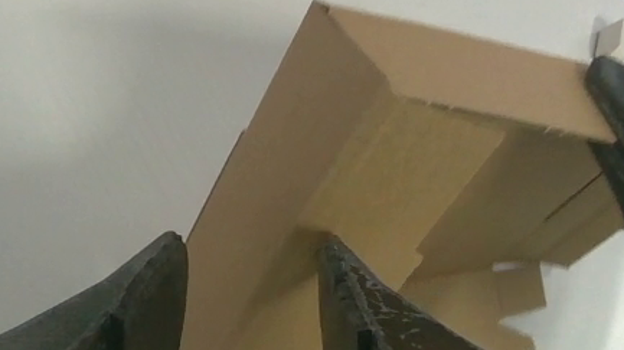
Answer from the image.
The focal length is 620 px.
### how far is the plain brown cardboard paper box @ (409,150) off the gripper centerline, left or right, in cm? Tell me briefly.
That's 3.7 cm right.

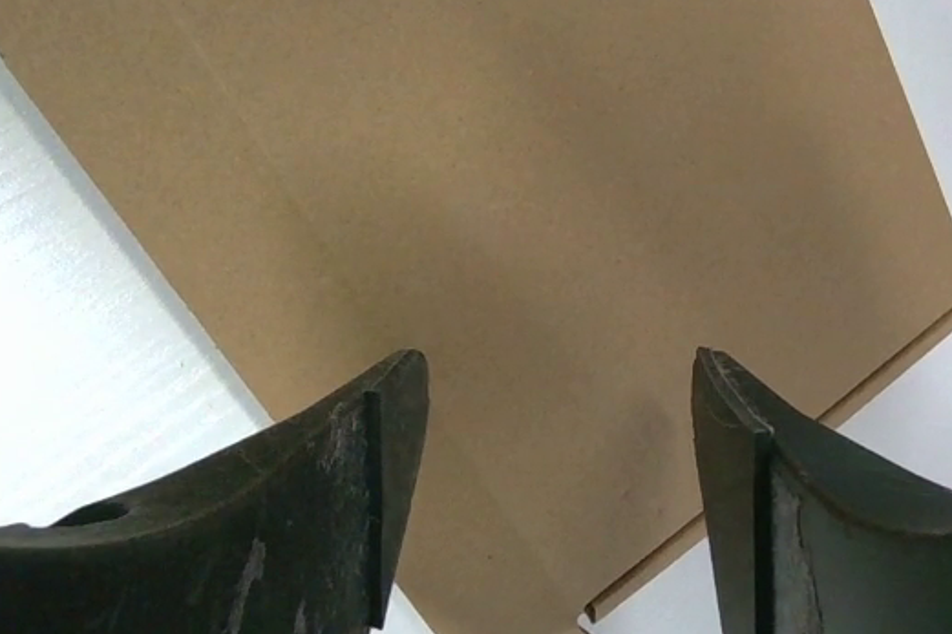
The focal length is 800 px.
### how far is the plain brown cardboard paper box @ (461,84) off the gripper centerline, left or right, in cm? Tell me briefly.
That's 1.9 cm left.

